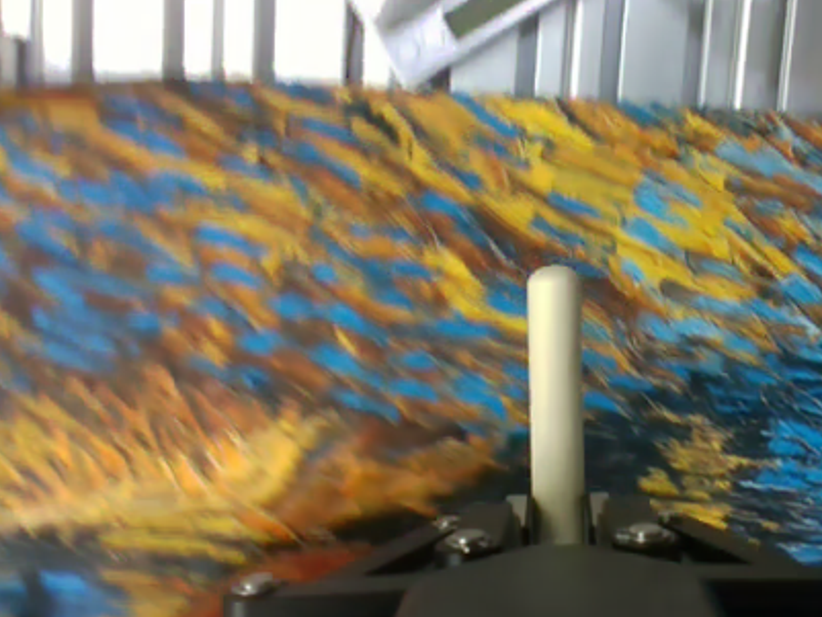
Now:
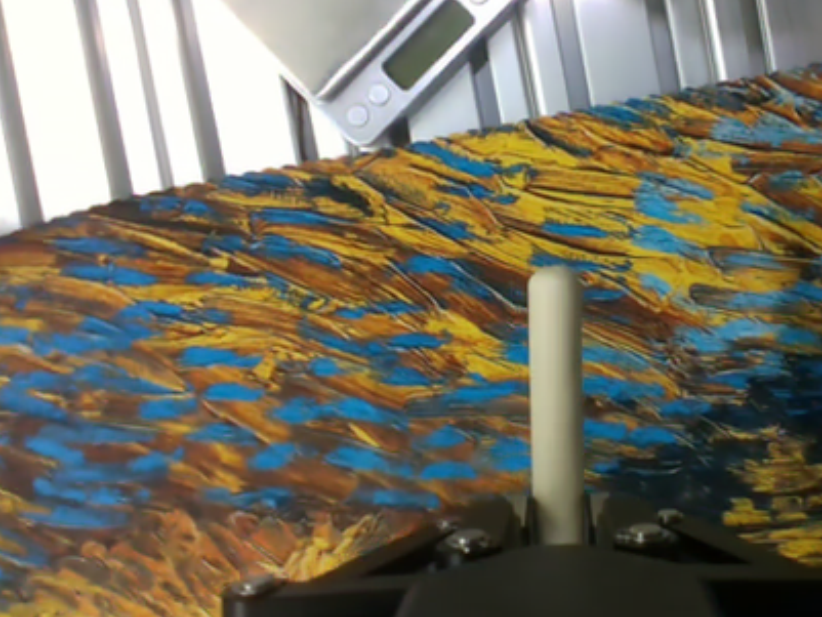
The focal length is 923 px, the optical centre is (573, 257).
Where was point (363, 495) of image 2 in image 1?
[334, 393]
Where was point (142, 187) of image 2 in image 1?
[192, 66]
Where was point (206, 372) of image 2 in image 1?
[214, 251]
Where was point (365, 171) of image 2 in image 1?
[403, 106]
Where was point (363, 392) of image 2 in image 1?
[354, 303]
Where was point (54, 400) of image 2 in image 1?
[68, 243]
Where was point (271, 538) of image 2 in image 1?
[242, 412]
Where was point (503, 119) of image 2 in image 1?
[536, 90]
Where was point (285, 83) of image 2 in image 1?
[349, 2]
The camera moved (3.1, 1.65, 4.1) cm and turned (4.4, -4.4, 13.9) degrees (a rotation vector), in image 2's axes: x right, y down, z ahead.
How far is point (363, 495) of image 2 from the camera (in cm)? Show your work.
Same point in image 1: (334, 393)
Lens distortion: small
Corrected for the turn = (334, 393) rotated by (-4.4, 4.4, -13.9) degrees = (452, 508)
Disparity in x = 452 - 363 = 89 px
Pixels from centre = 452 - 573 = -121 px
Depth = (focal length * move right - pixels from centre * move ahead) / disparity = (923 * 3.1 - (-121) * 4.1) / 89 = (2861.3 - (-496.1)) / 89 = 3357.4 / 89 = 37.7 cm
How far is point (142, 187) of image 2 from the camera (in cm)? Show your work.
Same point in image 1: (192, 66)
Lens distortion: small
Corrected for the turn = (192, 66) rotated by (-4.4, 4.4, -13.9) degrees = (250, 227)
Disparity in x = 250 - 142 = 108 px
Pixels from centre = 250 - 573 = -323 px
Depth = (focal length * move right - pixels from centre * move ahead) / disparity = (923 * 3.1 - (-323) * 4.1) / 108 = (2861.3 - (-1324.3)) / 108 = 4185.6 / 108 = 38.8 cm
